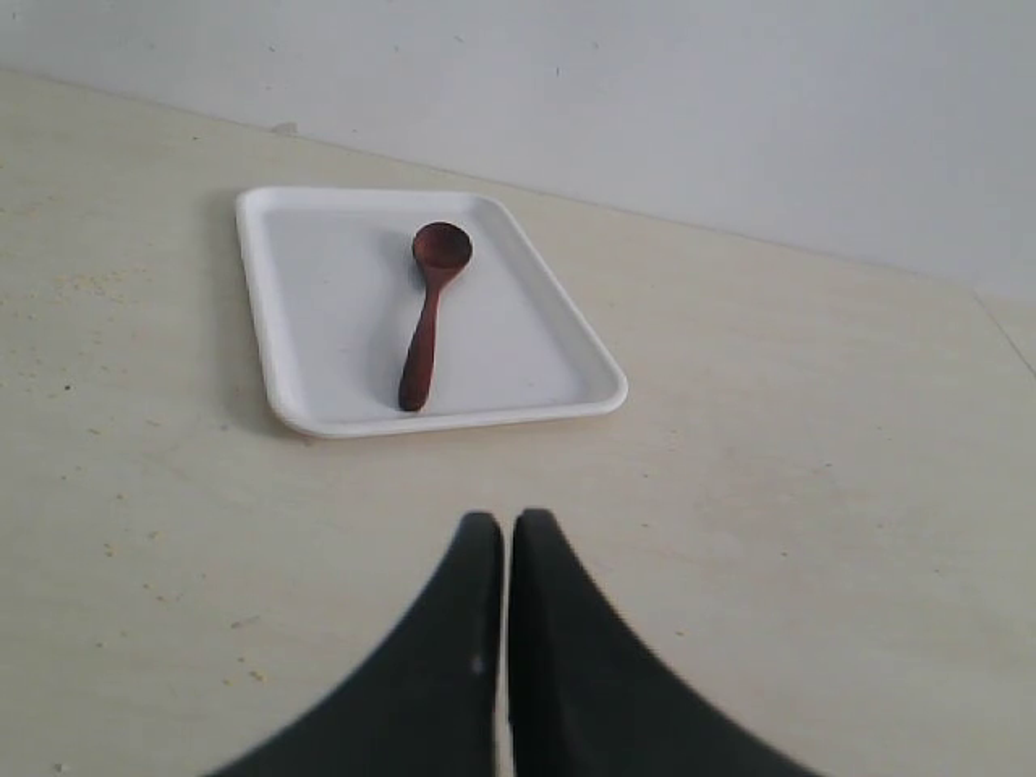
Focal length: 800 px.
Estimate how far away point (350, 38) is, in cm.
61.4
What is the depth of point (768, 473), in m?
0.43
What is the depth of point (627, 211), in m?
0.68
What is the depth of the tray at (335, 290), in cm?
50.6
